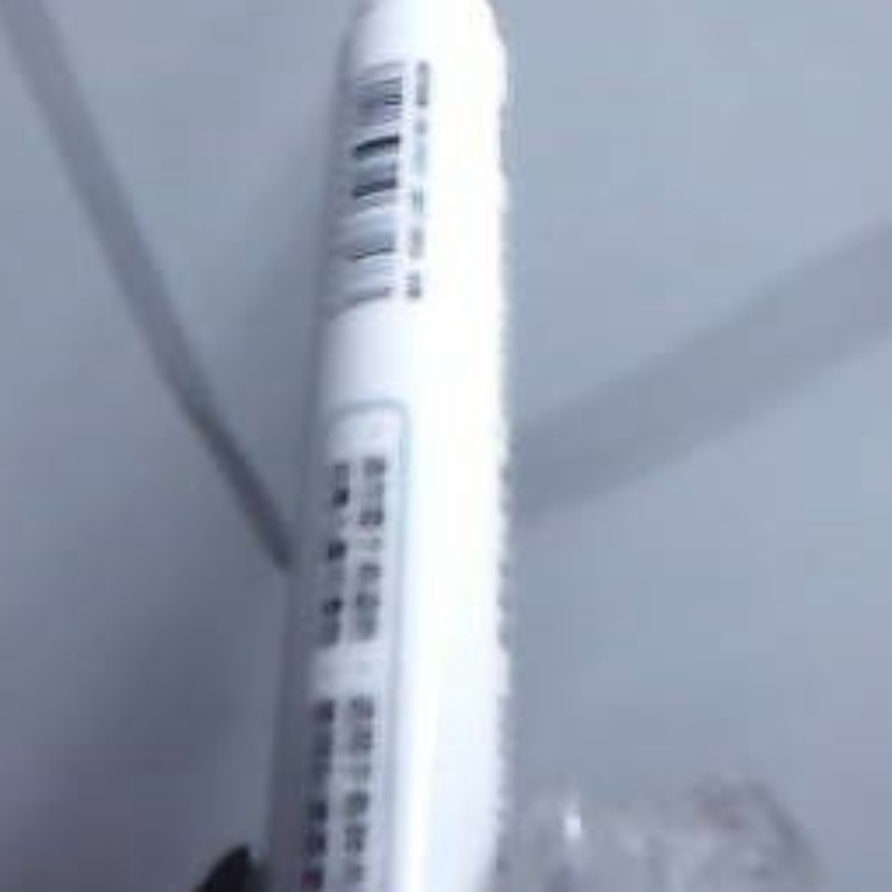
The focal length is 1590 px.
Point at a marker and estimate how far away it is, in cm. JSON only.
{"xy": [390, 792], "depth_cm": 9.5}
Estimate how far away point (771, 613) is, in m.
0.203
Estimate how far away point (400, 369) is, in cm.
10.8
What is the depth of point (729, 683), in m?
0.206
